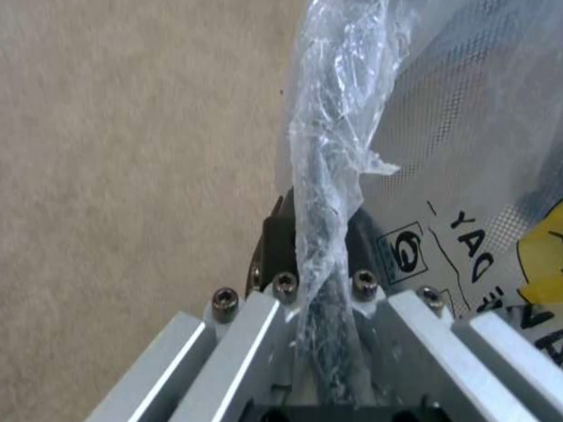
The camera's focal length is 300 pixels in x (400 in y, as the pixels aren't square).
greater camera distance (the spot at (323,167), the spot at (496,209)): the spot at (496,209)
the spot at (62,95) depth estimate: 18.1 inches
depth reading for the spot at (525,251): 8.2 inches
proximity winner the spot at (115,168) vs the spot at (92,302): the spot at (92,302)
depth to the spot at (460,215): 8.8 inches
